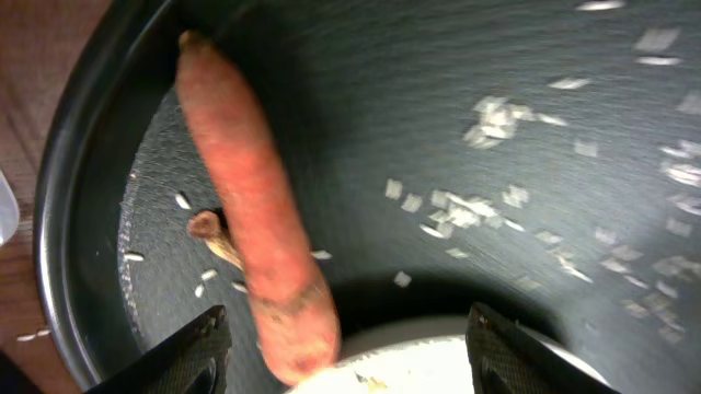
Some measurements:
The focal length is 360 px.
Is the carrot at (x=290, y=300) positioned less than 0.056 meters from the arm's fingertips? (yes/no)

Yes.

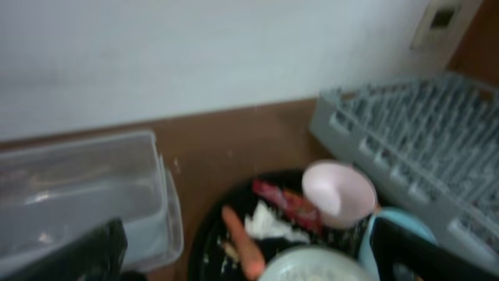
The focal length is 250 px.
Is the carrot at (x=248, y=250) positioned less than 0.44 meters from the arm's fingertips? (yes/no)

Yes.

